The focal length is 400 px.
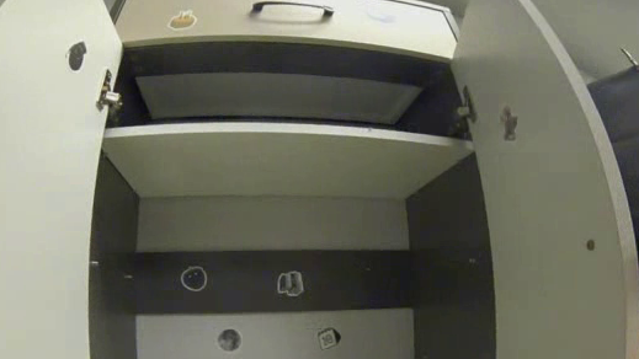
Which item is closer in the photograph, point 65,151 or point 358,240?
point 65,151

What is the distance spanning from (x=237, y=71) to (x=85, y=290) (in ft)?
1.405

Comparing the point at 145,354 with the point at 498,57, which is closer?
the point at 498,57

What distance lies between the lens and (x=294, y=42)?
1.788ft

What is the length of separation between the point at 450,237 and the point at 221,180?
1.202 ft

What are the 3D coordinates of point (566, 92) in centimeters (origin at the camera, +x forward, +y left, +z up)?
(33.2, -24.3, 11.8)

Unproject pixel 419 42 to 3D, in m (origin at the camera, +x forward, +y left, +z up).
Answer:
(0.572, -0.155, 0.252)

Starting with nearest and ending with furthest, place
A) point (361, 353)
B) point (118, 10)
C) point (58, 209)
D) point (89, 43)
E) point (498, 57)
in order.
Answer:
point (58, 209) < point (89, 43) < point (498, 57) < point (118, 10) < point (361, 353)

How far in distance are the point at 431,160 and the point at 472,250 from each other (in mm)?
160

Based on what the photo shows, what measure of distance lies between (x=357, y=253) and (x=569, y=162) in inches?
16.89

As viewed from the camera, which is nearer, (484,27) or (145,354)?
(484,27)

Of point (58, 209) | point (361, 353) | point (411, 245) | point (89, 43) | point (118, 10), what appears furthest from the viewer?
point (411, 245)

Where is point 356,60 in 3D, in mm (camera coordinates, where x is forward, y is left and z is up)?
(588, -59, 213)

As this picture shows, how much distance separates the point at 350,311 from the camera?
0.635 meters

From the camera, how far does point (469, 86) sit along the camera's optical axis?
0.516 metres

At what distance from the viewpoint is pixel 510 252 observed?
410 millimetres

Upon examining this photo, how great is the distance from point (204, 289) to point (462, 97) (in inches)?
20.73

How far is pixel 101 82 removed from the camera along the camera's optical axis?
1.370 feet

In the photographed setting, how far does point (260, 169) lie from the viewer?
0.584 metres

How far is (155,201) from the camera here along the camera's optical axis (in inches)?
25.49

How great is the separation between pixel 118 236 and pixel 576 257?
22.49 inches

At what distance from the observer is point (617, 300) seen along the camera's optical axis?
0.811ft

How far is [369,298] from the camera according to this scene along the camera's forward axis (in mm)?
651
